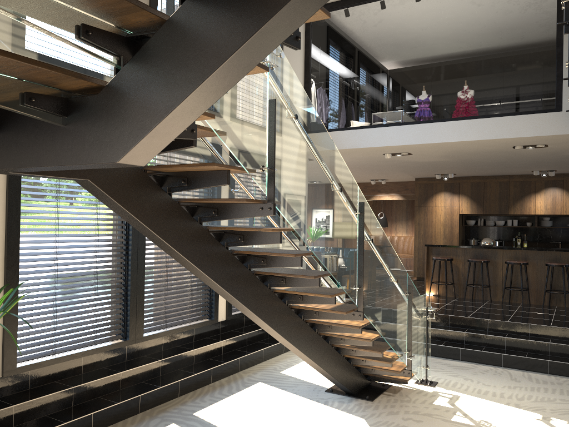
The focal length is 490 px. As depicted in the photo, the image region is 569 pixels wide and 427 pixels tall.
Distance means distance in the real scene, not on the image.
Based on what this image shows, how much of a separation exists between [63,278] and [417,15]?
28789mm

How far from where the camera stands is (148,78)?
1.57m

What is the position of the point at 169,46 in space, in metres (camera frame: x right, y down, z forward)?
(-0.35, -0.54, 1.52)

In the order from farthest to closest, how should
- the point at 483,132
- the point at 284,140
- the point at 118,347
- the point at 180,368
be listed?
1. the point at 483,132
2. the point at 180,368
3. the point at 118,347
4. the point at 284,140

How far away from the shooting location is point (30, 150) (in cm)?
188

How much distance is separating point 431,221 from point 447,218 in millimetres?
420

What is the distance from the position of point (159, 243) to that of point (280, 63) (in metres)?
1.37

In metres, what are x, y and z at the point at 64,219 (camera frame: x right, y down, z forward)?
(-2.26, 0.00, 5.06)

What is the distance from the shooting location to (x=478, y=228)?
13080mm

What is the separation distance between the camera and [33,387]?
4554mm

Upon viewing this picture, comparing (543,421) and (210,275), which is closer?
(210,275)

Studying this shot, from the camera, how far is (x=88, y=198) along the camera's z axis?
5.31m

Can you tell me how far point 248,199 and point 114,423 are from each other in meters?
3.07

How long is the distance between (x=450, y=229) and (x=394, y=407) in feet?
27.0

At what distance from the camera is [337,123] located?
31.1 m

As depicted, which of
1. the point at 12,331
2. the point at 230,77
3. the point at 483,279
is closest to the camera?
the point at 230,77

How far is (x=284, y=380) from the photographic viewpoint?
6105 mm

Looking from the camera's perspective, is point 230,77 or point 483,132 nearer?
point 230,77

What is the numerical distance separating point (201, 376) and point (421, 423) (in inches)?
98.1

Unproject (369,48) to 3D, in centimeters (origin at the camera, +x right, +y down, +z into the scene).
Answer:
(551, -1114, 3202)

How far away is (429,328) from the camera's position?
6.11 m

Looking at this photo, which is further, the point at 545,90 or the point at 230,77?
the point at 545,90

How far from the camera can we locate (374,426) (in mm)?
4736
